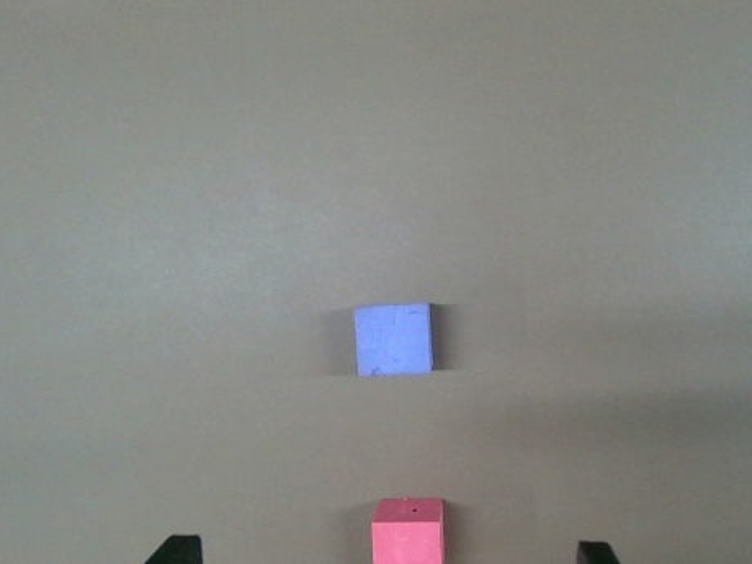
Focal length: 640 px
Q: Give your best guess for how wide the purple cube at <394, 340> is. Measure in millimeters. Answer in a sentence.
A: The estimated width of the purple cube at <394, 340> is 66mm.
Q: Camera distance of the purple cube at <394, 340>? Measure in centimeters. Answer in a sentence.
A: The distance from the camera to the purple cube at <394, 340> is 53.0cm.
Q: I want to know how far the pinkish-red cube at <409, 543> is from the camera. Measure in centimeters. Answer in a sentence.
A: The distance between the lens and the pinkish-red cube at <409, 543> is 54.7cm.
